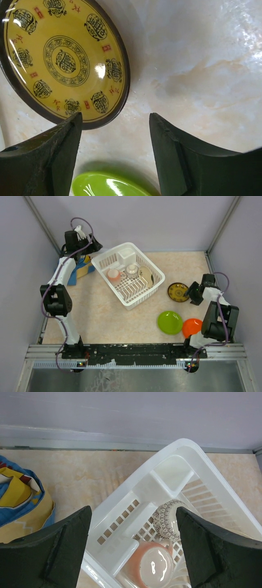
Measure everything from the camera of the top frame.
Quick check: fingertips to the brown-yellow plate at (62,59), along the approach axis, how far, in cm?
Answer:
5.9
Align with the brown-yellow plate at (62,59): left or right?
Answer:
left
